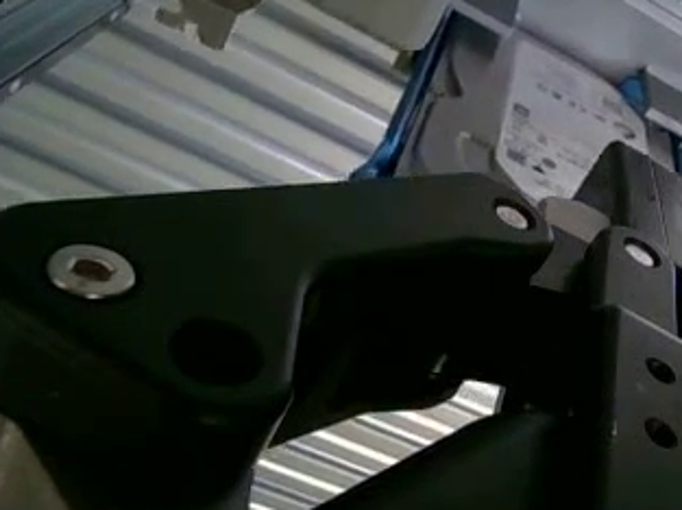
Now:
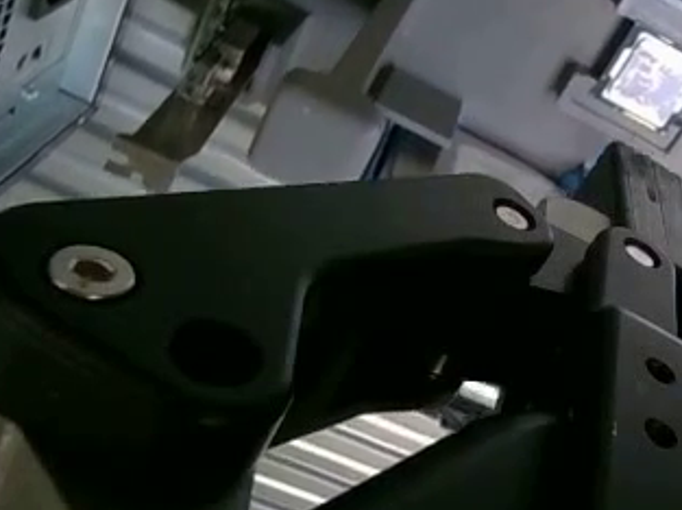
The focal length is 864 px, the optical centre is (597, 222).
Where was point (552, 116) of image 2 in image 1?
[615, 12]
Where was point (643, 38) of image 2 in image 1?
out of view
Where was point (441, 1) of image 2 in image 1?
out of view
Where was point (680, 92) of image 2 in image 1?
out of view
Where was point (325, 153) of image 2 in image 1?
out of view
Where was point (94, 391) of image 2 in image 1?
on the gripper
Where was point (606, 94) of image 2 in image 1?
out of view
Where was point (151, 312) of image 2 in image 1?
on the gripper
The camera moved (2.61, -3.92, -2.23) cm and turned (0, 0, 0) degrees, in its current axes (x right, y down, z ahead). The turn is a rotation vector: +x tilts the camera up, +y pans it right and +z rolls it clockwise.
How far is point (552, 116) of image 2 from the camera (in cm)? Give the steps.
Match in image 1: (615, 12)
Lens distortion: small
Without the rotation = (615, 12) rotated by (0, 0, 0) degrees = (615, 12)
Disparity in y = 12 - 116 = -104 px
Pixels from centre = 12 - 222 = -210 px
Depth = (focal length × move down - pixels from centre × move ahead) / disparity = (864 × (-3.92) - (-210) × (-2.23)) / (-104) = (-3386.88 - 468.3) / (-104) = -3855.18 / (-104) = 37.1 cm
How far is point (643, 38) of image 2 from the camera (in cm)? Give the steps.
Match in image 1: out of view, so can't triangulate
Depth by eye ≈ 34.4 cm
